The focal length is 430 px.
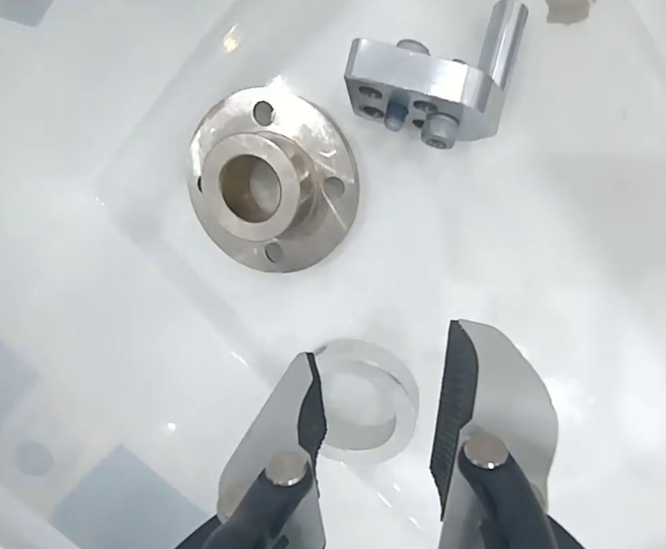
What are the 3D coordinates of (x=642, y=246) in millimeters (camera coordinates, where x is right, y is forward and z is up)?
(104, 138, 10)

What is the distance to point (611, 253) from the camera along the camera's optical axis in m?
0.141

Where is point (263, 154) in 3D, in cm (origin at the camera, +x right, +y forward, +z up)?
(-2.1, 13.8, 3.4)

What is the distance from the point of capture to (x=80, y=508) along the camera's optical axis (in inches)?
9.02

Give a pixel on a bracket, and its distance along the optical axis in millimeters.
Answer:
[421, 92], 116 millimeters

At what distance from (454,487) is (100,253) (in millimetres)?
163

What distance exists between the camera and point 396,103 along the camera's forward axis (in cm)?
12.6

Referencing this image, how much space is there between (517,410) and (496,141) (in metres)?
0.091

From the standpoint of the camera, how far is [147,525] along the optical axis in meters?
0.223

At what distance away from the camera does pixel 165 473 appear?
0.693 feet

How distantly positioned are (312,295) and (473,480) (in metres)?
0.106

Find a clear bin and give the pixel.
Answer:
(646, 239)

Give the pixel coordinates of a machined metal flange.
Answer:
(273, 189)

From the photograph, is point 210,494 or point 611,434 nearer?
point 611,434

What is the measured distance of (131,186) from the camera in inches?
6.85

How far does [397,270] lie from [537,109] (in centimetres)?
7.0

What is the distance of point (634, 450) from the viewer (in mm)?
156

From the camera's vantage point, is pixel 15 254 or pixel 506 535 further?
pixel 15 254

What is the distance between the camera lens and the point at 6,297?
0.201 meters
